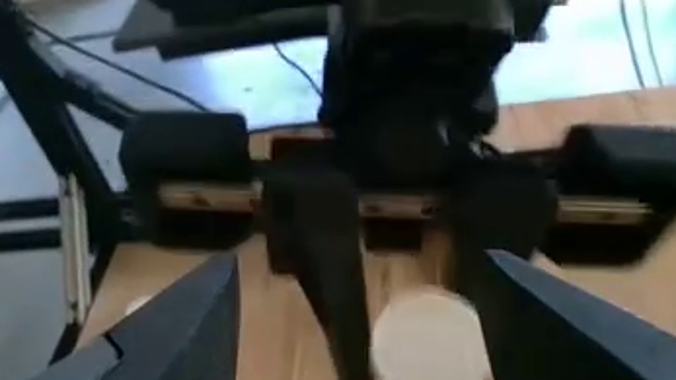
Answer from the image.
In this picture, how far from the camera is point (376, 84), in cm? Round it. 20
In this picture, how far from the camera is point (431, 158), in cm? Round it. 20
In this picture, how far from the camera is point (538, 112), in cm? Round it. 75
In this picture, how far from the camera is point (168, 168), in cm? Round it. 19
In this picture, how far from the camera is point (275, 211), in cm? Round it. 19
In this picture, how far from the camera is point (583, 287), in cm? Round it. 57
